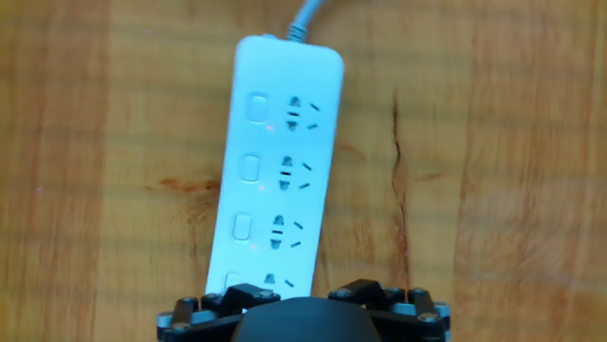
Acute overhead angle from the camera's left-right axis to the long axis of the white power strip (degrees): 82
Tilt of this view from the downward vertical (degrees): 5
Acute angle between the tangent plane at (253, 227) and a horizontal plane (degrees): 1
